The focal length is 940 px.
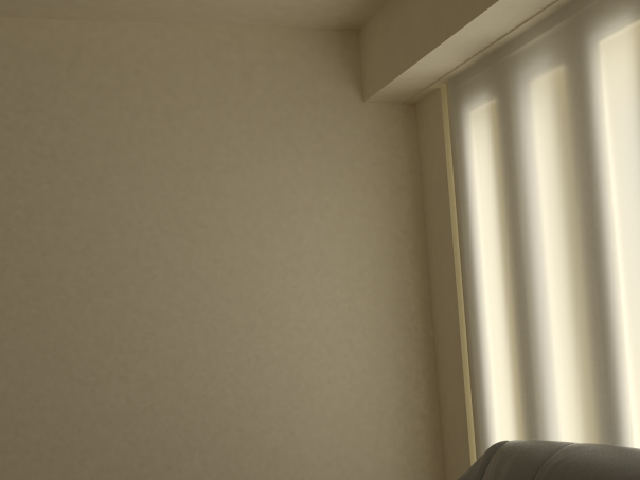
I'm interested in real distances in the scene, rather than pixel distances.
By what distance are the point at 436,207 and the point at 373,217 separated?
1.12 ft

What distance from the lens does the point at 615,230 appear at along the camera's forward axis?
134 inches

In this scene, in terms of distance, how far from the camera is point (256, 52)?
498 centimetres

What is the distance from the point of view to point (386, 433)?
4951 mm

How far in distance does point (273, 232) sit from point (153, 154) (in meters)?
0.72

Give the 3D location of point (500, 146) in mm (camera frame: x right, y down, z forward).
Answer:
(817, -421, 4237)

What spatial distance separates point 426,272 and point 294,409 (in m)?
1.04

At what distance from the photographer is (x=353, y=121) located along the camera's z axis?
5.10 m

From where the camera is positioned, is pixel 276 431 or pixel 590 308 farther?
pixel 276 431

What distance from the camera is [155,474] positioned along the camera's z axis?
15.1ft

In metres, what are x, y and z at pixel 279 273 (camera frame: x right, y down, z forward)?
(-0.21, 0.18, 4.88)

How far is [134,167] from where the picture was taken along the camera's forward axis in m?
4.73

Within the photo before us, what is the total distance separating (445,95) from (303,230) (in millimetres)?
1017

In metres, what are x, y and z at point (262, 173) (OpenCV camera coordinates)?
(-0.30, -0.35, 4.92)

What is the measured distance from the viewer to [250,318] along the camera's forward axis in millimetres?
4814

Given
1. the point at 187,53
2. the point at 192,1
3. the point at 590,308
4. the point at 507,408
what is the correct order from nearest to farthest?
the point at 590,308 → the point at 507,408 → the point at 192,1 → the point at 187,53

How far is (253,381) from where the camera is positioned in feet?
15.7

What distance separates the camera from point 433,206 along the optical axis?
16.5 feet

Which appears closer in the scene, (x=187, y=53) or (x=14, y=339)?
(x=14, y=339)

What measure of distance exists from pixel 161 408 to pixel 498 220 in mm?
1876

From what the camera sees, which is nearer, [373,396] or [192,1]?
[192,1]

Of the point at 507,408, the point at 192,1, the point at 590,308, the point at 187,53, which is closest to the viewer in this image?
the point at 590,308

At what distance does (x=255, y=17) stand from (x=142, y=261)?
1.37 m
